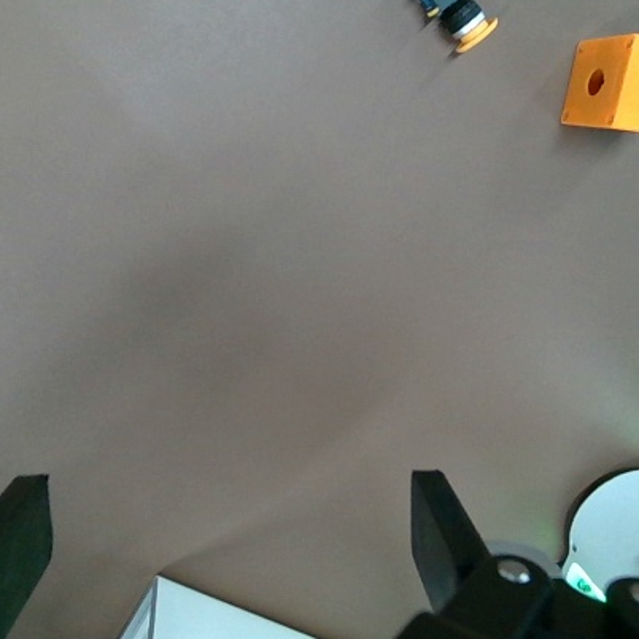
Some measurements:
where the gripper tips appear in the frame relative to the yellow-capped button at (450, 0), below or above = below
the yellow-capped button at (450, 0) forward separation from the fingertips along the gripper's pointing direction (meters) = 0.348
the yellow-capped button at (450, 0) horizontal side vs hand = right
